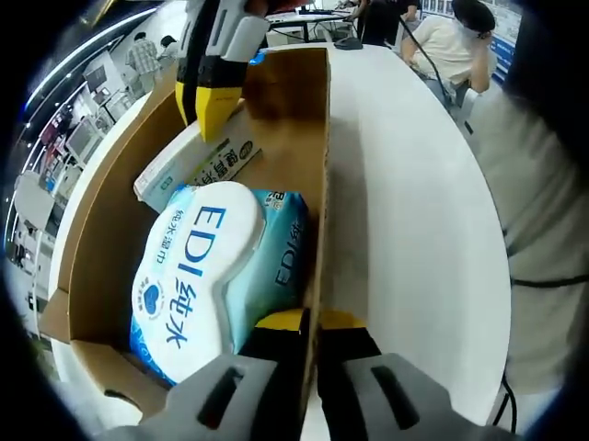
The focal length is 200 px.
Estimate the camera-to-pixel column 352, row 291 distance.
That's 125 mm.
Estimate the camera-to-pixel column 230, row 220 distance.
That's 88 mm.
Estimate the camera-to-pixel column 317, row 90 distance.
That's 170 mm.
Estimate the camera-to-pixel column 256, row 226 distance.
That's 88 mm.
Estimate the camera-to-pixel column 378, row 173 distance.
That's 166 mm.
